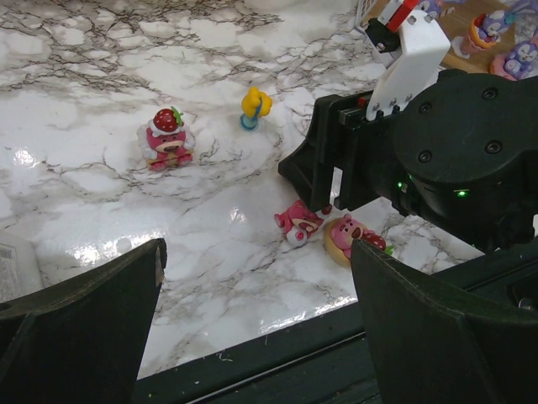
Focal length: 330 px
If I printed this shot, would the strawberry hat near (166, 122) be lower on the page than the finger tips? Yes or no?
No
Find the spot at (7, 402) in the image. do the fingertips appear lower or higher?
Higher
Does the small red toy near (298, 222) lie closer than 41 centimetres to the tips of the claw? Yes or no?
Yes
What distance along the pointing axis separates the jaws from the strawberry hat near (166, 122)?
0.162 metres
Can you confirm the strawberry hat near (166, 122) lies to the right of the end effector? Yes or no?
No
